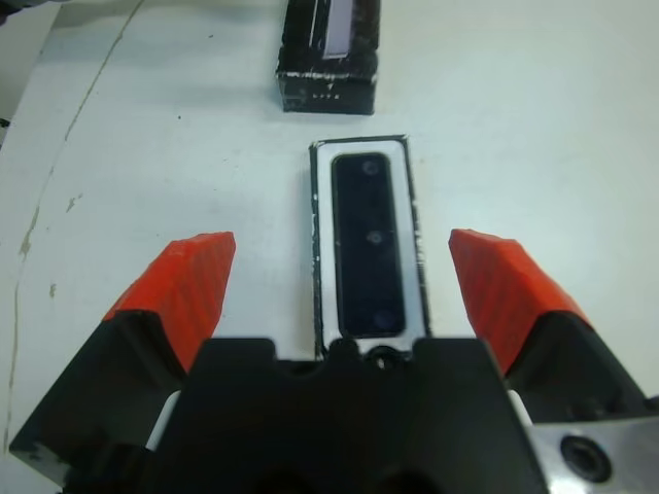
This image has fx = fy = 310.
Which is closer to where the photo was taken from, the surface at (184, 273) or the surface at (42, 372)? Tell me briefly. The surface at (184, 273), I think.
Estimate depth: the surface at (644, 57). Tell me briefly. About 187 millimeters.
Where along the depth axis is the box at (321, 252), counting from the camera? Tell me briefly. Looks like 136 millimeters.
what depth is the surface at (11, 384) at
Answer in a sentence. The surface at (11, 384) sits about 138 millimeters away.
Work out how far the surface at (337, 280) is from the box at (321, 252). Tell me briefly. About 14 millimeters apart.
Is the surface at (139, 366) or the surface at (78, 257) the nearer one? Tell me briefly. The surface at (139, 366).
